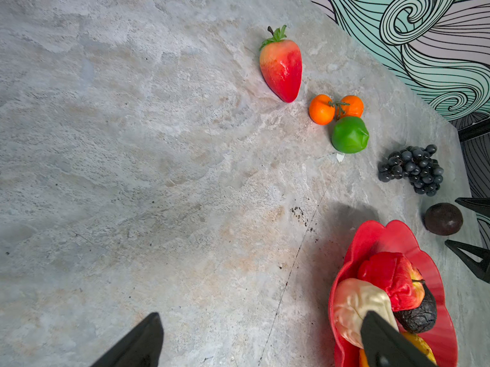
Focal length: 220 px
1. Moving your eyes downward from the top of the picture, which do you hit first: the green lime @ [351, 135] or the strawberry @ [280, 52]?
The strawberry
2. If fog creeps into the image from the top edge, which of the green lime @ [351, 135] or the strawberry @ [280, 52] is swallowed first?
The strawberry
3. After a pan to centre the green lime @ [351, 135] that stops halfway, on which side of centre does the green lime @ [351, 135] remain, right or left?
Right
4. If someone looks at this photo as it is, which side, left or right, should they search for the fruit bowl @ [376, 237]?
Right
5. Where would you grab the green lime @ [351, 135], its right or left side, to pull it in toward the middle of the image?
Left
